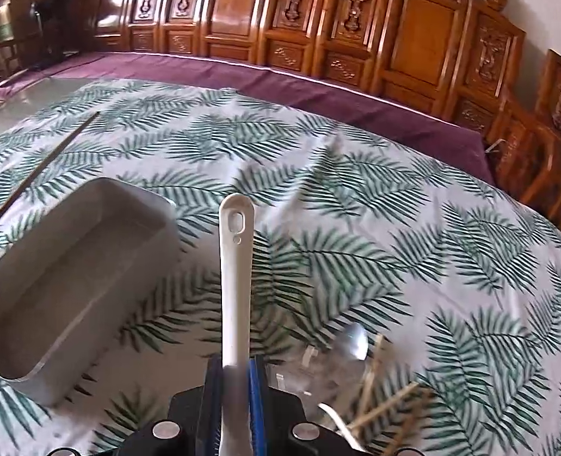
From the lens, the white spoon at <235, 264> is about 11cm away.
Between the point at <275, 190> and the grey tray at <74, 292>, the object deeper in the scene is the point at <275, 190>.
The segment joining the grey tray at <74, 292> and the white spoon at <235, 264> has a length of 24cm.
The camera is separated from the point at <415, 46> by 97cm.
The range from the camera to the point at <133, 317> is 26cm.
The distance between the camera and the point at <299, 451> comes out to 7cm.
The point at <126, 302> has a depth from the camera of 25cm.
